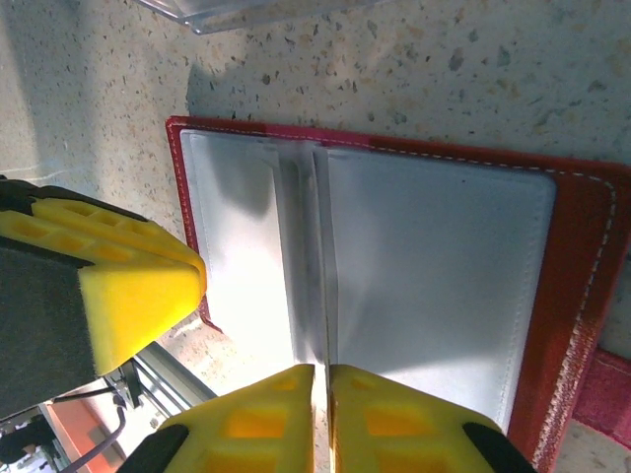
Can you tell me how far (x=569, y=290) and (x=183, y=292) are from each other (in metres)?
0.11

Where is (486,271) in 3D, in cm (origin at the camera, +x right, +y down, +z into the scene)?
(4.1, 0.7, 9.2)

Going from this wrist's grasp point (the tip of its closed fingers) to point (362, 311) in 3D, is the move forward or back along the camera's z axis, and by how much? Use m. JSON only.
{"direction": "forward", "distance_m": 0.032}

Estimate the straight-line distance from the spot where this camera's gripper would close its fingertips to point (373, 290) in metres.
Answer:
0.04

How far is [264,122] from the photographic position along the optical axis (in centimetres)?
13.1

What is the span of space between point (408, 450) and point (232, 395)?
1.34 inches

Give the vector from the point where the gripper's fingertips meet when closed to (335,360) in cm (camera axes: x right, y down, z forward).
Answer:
(0.6, 1.0, 5.0)

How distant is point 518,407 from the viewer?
99mm

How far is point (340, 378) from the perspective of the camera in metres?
0.08

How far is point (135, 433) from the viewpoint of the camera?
463 mm

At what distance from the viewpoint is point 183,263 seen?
5.16 inches

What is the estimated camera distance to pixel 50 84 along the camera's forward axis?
0.26m

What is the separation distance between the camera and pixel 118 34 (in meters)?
0.18

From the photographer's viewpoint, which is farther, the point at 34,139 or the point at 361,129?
the point at 34,139

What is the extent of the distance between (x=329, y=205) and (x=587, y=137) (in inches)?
2.61

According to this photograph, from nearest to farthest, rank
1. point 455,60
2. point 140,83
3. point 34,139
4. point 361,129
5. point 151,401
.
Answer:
1. point 455,60
2. point 361,129
3. point 140,83
4. point 34,139
5. point 151,401

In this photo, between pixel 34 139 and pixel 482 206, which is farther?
pixel 34 139

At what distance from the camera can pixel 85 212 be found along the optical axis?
14.3 centimetres

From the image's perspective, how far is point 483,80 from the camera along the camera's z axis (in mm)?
81

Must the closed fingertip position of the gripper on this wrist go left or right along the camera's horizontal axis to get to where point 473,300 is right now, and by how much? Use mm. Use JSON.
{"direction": "right", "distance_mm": 38}

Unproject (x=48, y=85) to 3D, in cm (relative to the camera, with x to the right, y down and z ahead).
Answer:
(-18.4, -10.7, 26.2)

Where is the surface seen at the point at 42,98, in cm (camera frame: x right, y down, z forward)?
(-20.0, -10.4, 27.9)

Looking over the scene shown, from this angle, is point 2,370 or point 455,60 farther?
point 2,370

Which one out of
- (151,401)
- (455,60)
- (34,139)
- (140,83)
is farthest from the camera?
(151,401)

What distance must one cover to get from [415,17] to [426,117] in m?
0.02

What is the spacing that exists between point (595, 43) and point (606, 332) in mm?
58
